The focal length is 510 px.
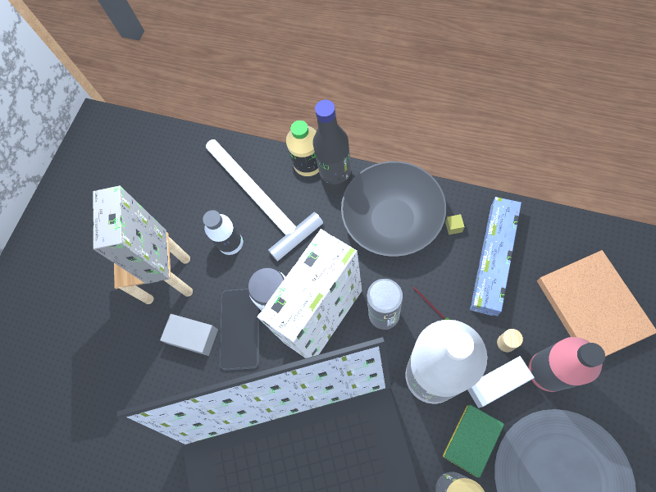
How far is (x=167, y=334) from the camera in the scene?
872 mm

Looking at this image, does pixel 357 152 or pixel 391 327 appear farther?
pixel 357 152

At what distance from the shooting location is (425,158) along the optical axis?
1692 millimetres

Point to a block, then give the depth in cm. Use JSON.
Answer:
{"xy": [454, 224], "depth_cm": 90.4}

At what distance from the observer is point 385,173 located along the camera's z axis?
943mm

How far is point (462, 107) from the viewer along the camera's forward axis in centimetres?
174.7

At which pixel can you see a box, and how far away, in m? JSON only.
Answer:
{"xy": [189, 334], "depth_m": 0.868}

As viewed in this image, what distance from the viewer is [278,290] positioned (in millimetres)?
698

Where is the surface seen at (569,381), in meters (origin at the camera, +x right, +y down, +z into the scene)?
(0.332, 0.186, 0.701)

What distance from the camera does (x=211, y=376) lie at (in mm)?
876

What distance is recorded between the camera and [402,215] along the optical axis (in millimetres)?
942

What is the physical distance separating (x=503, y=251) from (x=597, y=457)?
34.3 cm

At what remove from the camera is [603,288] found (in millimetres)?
843

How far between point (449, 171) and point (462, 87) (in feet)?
1.102

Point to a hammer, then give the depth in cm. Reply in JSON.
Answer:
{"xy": [266, 205], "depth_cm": 95.2}

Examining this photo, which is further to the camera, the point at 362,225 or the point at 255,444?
the point at 362,225

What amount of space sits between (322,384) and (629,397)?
19.25 inches

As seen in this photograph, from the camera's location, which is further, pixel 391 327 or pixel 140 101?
pixel 140 101

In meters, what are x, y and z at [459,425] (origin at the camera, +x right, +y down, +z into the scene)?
(0.204, 0.278, 0.788)

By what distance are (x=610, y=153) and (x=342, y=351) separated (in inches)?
54.92

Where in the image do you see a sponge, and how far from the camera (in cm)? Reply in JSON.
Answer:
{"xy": [473, 440], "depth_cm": 77.9}
